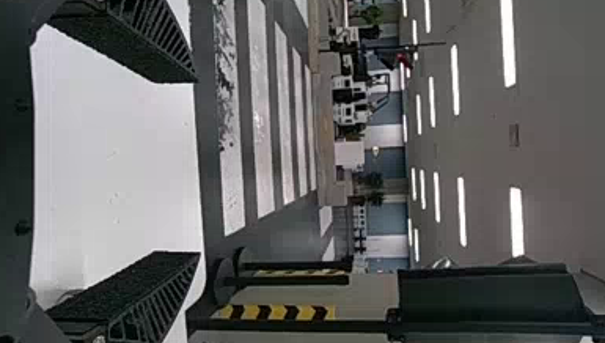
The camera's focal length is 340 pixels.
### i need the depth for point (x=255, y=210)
3.19m

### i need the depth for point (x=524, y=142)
3.51m

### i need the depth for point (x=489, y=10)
4.33m

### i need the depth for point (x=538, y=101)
3.17m

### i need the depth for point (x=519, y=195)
3.66m

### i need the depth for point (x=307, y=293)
2.57m

